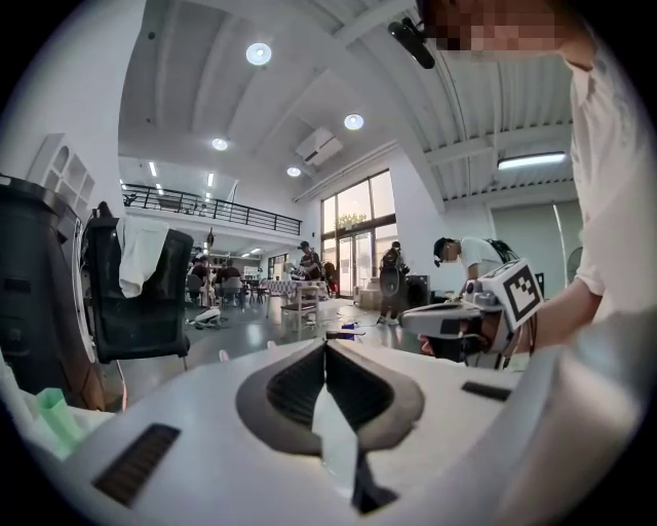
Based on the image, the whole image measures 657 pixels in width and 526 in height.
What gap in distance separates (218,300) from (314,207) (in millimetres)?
5230

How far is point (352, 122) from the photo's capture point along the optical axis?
11.416ft

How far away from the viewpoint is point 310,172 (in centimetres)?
576.9

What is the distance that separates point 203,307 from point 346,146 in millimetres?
6589

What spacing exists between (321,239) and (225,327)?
16.314ft

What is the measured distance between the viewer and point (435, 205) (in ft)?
9.820

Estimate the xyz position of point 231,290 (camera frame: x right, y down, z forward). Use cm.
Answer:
(-225.7, 62.4, 331.4)

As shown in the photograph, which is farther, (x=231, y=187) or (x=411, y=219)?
(x=231, y=187)

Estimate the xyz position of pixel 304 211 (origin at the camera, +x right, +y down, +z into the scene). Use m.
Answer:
(-1.075, -2.501, 7.094)

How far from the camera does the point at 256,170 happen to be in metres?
5.484

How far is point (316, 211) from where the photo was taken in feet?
21.603

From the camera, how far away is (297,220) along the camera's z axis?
7095mm

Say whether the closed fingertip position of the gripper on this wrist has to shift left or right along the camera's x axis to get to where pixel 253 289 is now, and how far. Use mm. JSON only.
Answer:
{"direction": "left", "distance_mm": 2305}

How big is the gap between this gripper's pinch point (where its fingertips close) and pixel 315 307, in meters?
2.009

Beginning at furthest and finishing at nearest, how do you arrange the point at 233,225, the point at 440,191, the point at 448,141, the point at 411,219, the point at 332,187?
the point at 332,187 → the point at 233,225 → the point at 411,219 → the point at 440,191 → the point at 448,141

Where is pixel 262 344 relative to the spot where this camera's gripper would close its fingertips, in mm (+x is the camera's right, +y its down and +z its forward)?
(-774, 904, 1532)

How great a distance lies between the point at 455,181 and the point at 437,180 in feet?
1.355

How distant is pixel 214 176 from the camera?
15.182 ft

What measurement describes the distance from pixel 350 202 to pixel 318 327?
4.767 metres

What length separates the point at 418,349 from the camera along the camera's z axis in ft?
4.844

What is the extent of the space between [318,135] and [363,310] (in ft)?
17.340

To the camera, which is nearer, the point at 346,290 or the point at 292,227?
the point at 346,290

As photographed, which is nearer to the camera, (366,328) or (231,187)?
(366,328)

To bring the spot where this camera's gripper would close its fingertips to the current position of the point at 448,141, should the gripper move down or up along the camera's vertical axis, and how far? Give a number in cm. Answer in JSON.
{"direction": "up", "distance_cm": 176.9}

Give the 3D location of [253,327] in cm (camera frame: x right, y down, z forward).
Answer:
(-118.3, 101.5, 225.0)

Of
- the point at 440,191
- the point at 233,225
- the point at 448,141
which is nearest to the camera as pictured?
the point at 448,141

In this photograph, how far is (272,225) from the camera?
6.285 meters
